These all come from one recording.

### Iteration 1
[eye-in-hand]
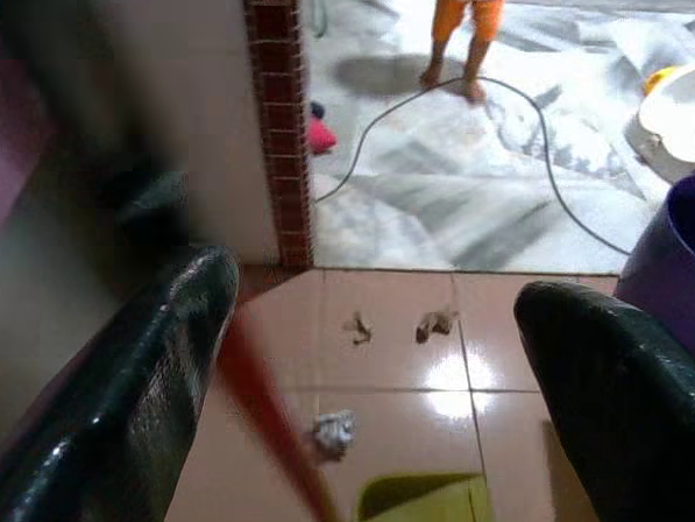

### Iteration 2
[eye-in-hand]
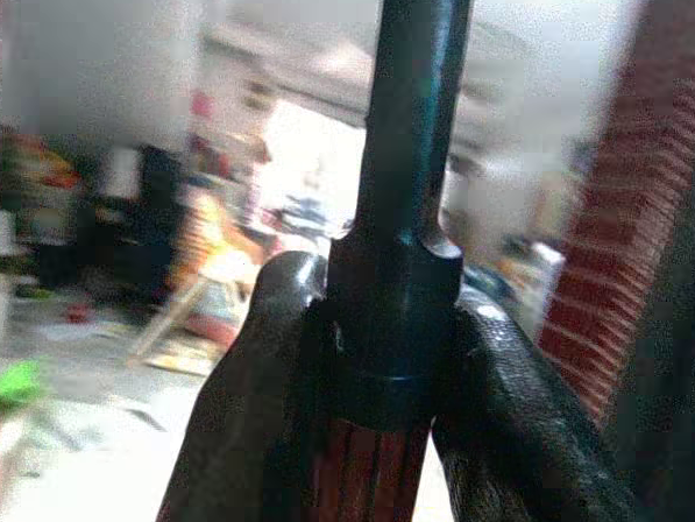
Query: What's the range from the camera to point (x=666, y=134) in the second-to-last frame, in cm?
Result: 127.0 centimetres from the camera.
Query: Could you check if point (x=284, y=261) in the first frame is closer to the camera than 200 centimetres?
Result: yes
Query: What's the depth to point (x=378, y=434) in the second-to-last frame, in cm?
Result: It's roughly 87.4 centimetres from the lens.
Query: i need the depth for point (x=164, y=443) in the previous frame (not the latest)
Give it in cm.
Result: Looks like 6.7 centimetres.
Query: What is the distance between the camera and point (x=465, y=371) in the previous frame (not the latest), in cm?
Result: The depth is 95.0 centimetres.
